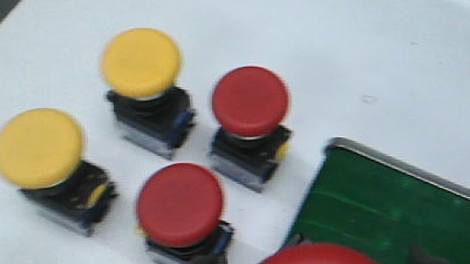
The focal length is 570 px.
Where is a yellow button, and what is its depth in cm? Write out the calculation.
Position in the image: (141, 63)
Edge pixels: (102, 63), (179, 63)
Size in pixels = 179 - 102 = 77 px
Physical size ≈ 3.5 cm
Depth = focal length × physical size / size in pixels = 570 × 3.5 / 77 = 25.9 cm
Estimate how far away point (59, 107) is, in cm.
33.9
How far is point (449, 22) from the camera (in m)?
0.397
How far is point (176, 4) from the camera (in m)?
0.379
